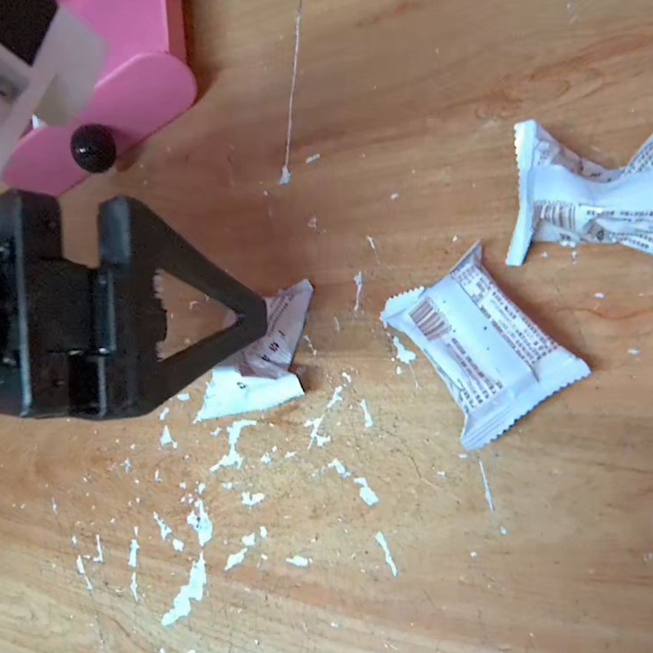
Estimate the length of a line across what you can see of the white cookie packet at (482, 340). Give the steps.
Real size ≈ 6.9 cm
Endpoints: (442, 279), (528, 410)
Apparent size = √((528 - 442)² + (410 - 279)²) = 157 px
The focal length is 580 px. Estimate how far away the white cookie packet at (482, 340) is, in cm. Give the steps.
Distance = focal length × real size / apparent size = 580 × 6.9 / 157 = 25.5 cm
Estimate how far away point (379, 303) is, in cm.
29.1
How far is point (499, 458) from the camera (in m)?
0.241
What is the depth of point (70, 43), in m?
0.228
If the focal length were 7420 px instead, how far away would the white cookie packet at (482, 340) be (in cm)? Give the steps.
Distance = focal length × real size / apparent size = 7420 × 6.9 / 157 = 326.1 cm
